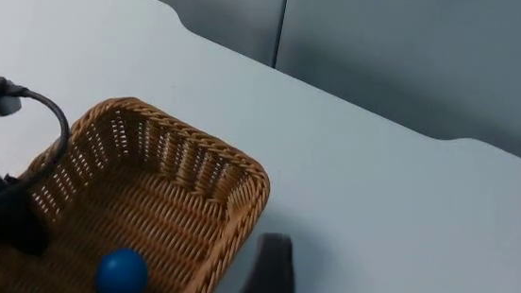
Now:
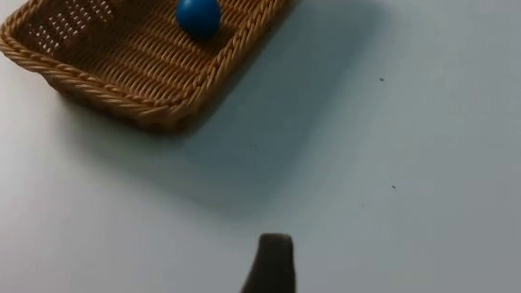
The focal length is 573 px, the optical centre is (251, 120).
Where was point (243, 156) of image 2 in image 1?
out of view
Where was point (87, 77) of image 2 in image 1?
out of view
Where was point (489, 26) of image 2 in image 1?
[439, 288]
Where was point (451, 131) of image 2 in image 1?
out of view
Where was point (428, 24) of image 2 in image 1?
[377, 280]
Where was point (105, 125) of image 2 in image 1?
out of view
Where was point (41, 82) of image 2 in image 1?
out of view
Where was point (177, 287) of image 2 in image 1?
out of view
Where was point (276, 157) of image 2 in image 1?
out of view
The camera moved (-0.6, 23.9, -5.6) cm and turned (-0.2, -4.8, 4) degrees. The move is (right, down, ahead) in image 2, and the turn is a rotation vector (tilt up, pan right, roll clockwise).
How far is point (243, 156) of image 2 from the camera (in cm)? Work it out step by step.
In image 1: out of view, so can't triangulate
Depth by eye ≈ 48.4 cm
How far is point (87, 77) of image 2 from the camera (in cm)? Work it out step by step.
In image 1: out of view, so can't triangulate
Depth by eye ≈ 45.9 cm
